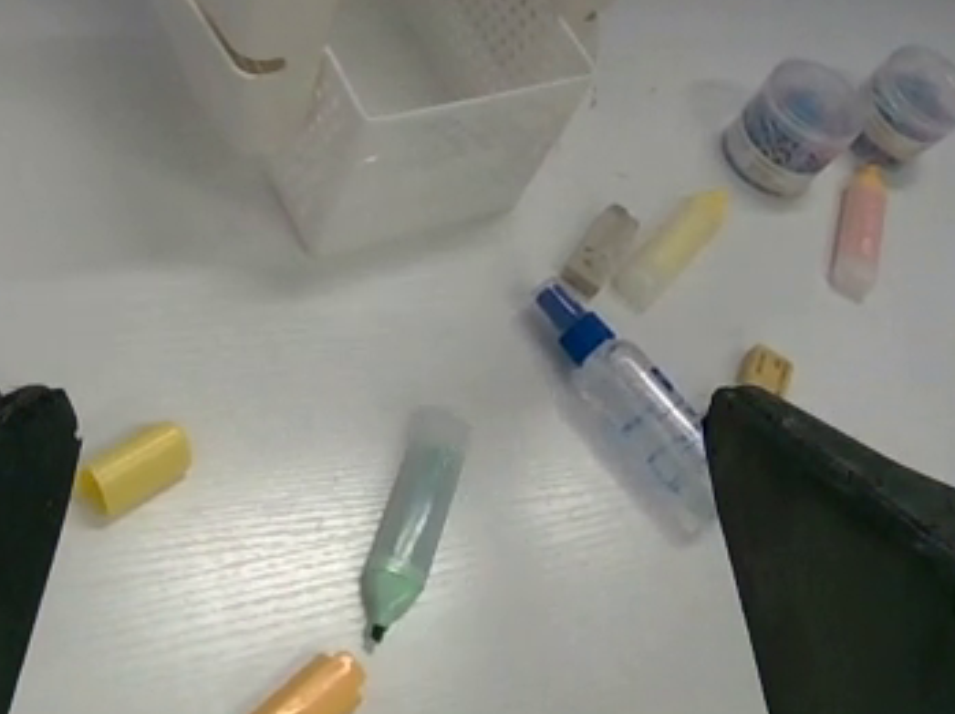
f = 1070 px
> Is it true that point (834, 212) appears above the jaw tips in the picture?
Yes.
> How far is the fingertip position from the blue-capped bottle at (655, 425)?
13.8 inches.
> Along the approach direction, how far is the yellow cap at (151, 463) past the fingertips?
4.8 inches.
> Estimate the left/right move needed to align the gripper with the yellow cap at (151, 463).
3.9 inches to the left.
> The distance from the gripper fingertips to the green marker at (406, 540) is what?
11.3 inches.
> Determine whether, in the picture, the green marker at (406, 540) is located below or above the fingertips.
Below.
